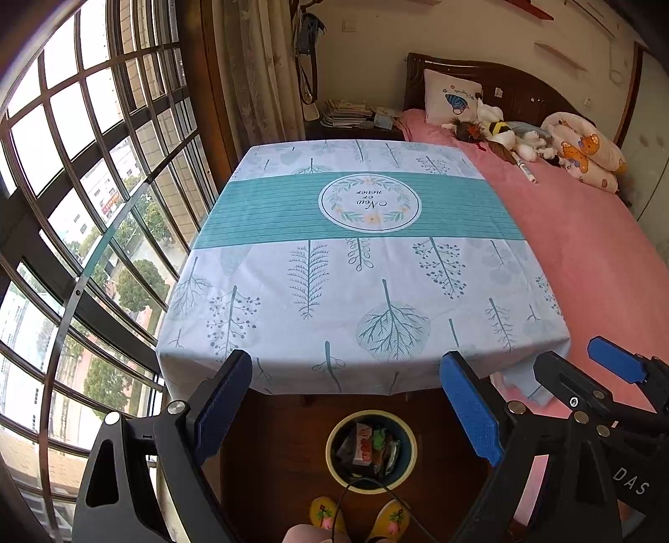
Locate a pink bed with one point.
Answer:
[586,234]

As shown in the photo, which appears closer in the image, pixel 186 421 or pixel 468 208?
pixel 186 421

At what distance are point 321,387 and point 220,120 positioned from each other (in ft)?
3.176

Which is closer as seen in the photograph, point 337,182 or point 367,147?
point 337,182

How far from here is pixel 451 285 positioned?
363 millimetres

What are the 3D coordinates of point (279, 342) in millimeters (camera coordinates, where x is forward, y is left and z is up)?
(313, 83, -70)

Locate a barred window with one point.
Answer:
(84, 209)

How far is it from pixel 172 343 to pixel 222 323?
0.088 metres

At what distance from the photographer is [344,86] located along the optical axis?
48.17 inches

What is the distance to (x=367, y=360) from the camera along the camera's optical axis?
0.300m

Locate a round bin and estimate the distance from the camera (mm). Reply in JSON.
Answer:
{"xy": [412, 453], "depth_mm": 555}

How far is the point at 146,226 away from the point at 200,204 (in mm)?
352

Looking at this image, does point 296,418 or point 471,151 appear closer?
point 296,418

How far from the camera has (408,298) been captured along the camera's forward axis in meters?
0.351

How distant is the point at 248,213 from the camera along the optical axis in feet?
1.538

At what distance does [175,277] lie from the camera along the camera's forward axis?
2.265 feet

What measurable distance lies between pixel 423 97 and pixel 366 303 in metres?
1.516

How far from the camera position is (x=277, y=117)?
948mm

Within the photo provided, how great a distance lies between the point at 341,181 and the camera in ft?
1.722

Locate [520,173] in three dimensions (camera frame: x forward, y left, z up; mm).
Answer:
(896, -805, 524)
